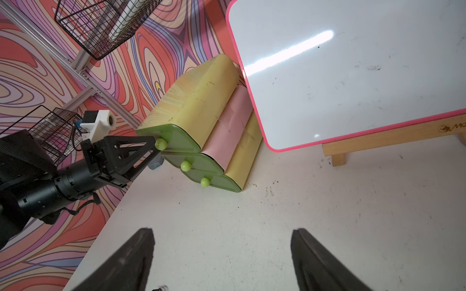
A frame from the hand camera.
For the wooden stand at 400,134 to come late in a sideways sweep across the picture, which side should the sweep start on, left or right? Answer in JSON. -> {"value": "left"}
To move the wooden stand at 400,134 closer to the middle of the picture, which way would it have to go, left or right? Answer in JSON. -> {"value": "left"}
